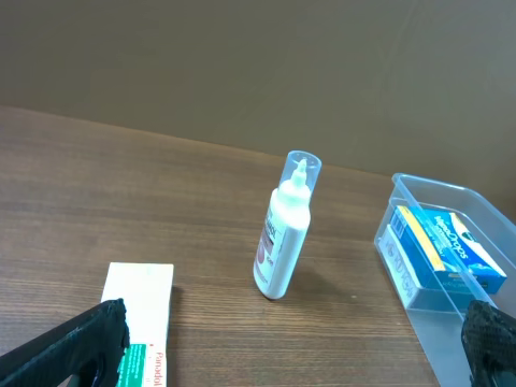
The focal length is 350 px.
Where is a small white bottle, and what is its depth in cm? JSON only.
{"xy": [288, 218], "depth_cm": 28.8}
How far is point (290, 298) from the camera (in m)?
0.34
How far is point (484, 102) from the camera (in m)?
0.62
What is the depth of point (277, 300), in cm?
33.3
